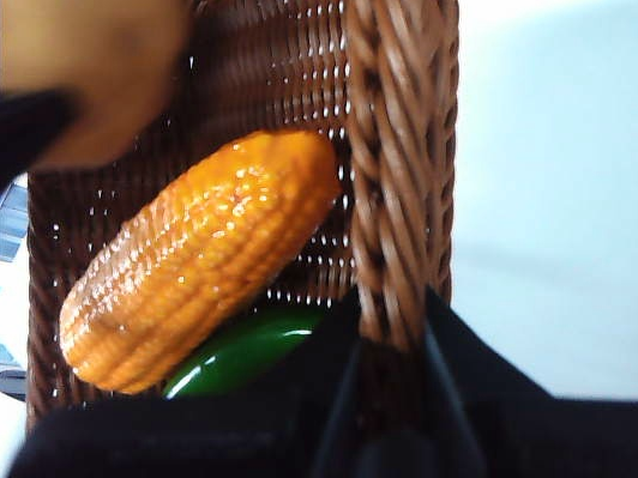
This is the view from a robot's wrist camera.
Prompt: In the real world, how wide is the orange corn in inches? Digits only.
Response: 1.7

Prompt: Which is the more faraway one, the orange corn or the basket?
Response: basket

